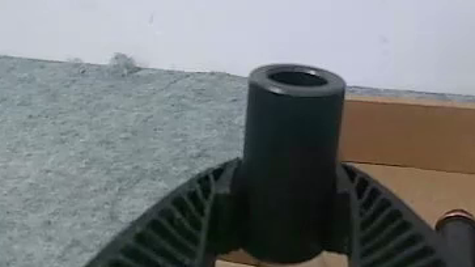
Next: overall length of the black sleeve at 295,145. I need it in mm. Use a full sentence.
Taking its longest dimension, the black sleeve at 295,145 measures about 39 mm.

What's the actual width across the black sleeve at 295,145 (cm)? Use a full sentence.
The black sleeve at 295,145 is roughly 2 cm across.

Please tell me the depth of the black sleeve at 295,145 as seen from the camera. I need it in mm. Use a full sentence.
The distance between the lens and the black sleeve at 295,145 is 111 mm.

